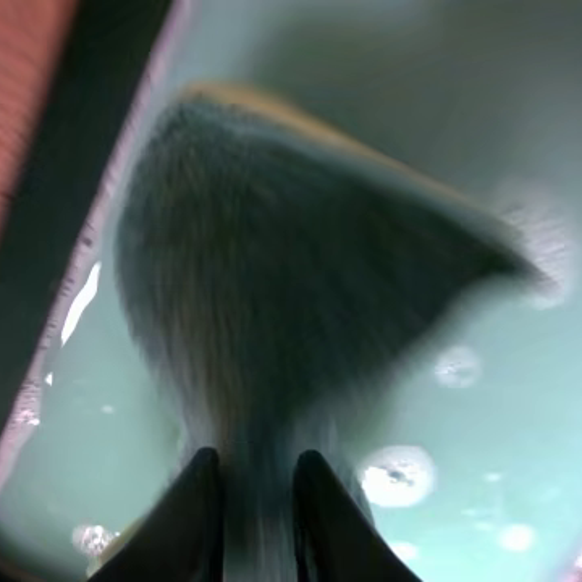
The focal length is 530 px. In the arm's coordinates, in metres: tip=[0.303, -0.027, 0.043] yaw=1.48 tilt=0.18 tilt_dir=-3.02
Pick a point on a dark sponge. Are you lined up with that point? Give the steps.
Dark sponge: pixel (286, 277)
Going straight down, the gripper lands at: (262, 362)
Offset right in the picture ≈ 0.006 m
Offset up in the picture ≈ 0.029 m
Picture right, in the arm's axes = (cos(yaw), sin(yaw)) = (cos(1.48), sin(1.48)) = (0.091, 0.996)
Picture up, in the arm's axes = (-sin(yaw), cos(yaw)) = (-0.996, 0.091)
Move = offset right * picture right + offset up * picture up = 0.006 * (0.091, 0.996) + 0.029 * (-0.996, 0.091) = (-0.028, 0.009) m
New position = tip + move = (0.303, -0.027) + (-0.028, 0.009) = (0.275, -0.018) m
Distance to move = sqrt((-0.028)^2 + 0.009^2) = 0.029 m
Lined up (within 0.02 m)? 0.029 >= 0.02, so no
